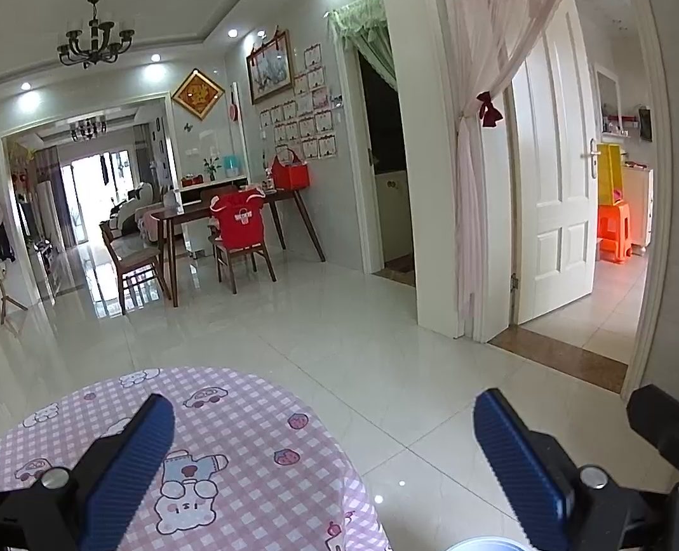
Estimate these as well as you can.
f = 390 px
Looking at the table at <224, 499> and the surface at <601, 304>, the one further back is the surface at <601, 304>.
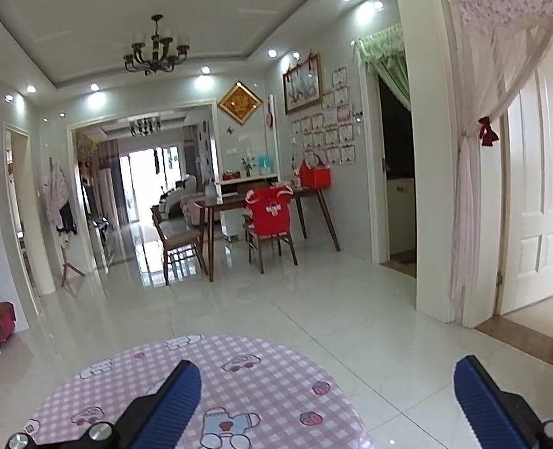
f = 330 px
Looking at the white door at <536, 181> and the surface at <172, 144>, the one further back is the surface at <172, 144>.
